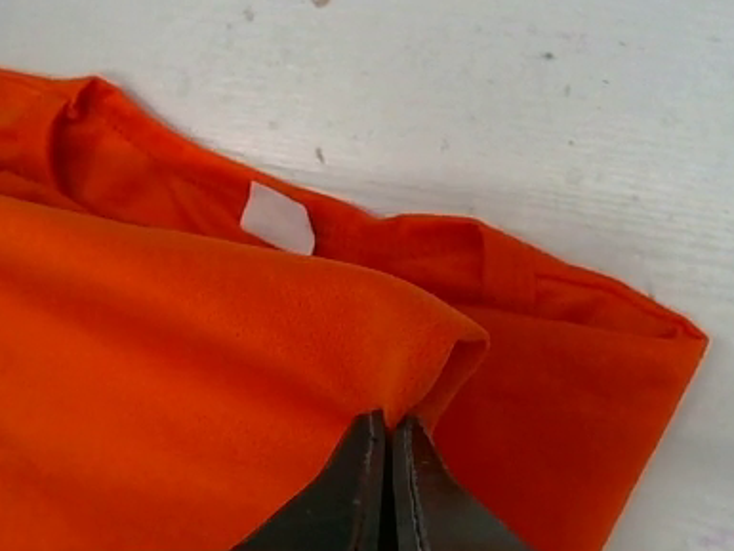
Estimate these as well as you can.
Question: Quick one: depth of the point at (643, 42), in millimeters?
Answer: 212 millimeters, roughly.

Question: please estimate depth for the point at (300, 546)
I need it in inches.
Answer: Close to 3.2 inches.

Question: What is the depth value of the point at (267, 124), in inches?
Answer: That's 9.6 inches.

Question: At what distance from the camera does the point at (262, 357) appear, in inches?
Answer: It's 6.7 inches away.

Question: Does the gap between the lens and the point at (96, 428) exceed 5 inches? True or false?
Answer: True.

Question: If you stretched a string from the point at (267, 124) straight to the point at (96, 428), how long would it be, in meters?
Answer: Somewhere around 0.106 meters.

